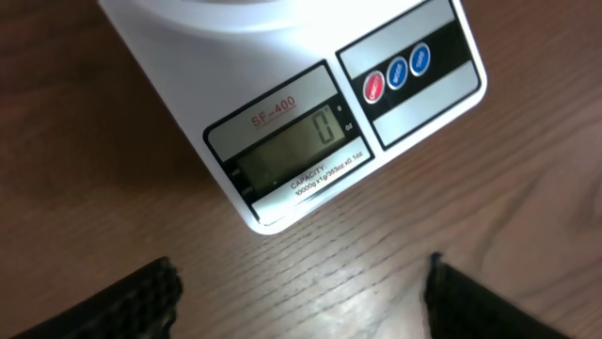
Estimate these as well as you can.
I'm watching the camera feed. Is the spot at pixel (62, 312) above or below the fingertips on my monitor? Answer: Below
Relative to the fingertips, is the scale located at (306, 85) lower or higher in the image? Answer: Higher
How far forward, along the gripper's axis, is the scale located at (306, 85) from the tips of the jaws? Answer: Around 7.5 cm
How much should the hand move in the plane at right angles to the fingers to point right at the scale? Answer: Right by 0.2 cm and up by 4.5 cm
